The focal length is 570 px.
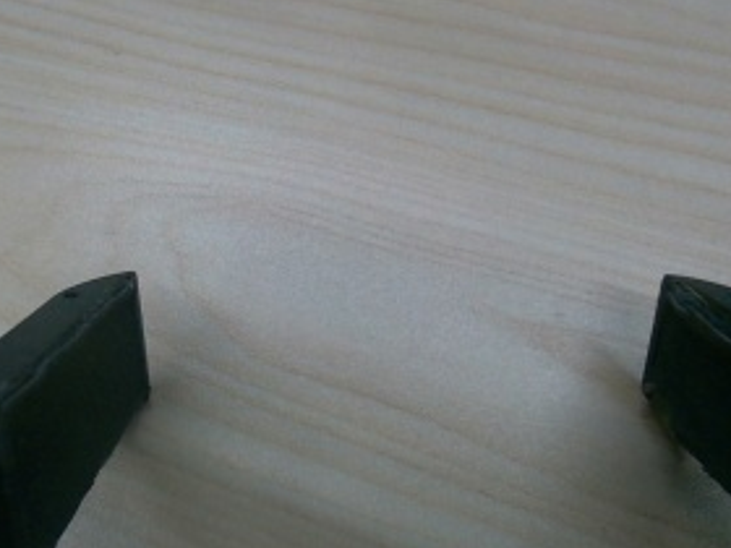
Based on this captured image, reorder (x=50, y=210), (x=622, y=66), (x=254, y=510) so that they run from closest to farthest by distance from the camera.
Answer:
(x=254, y=510)
(x=50, y=210)
(x=622, y=66)

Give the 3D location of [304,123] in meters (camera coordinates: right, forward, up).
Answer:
(-0.014, 0.127, 0.034)

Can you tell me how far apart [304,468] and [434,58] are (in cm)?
9.9

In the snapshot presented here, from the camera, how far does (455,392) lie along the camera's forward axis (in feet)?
0.33

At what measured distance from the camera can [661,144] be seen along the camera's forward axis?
0.13 metres

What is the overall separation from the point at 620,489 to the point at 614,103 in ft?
0.28

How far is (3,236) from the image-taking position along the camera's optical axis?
112 mm

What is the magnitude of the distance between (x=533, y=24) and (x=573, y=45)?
0.038 feet

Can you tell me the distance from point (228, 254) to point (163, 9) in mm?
77

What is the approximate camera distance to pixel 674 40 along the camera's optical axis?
0.14 meters

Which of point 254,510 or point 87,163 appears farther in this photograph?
point 87,163

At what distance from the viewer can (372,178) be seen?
121 mm

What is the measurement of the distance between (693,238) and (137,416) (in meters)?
0.11

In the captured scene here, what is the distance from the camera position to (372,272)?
0.11 metres

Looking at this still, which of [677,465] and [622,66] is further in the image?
[622,66]

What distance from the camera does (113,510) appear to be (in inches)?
3.56

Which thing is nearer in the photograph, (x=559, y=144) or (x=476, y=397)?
(x=476, y=397)

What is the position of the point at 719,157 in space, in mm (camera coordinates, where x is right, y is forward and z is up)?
(77, 126, 26)

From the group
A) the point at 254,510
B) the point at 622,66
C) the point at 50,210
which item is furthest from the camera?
the point at 622,66

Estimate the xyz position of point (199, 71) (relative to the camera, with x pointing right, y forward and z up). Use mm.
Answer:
(-40, 134, 49)

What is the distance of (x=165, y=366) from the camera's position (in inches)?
3.99

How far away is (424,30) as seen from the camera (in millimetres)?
142

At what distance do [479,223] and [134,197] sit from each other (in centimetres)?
7.2
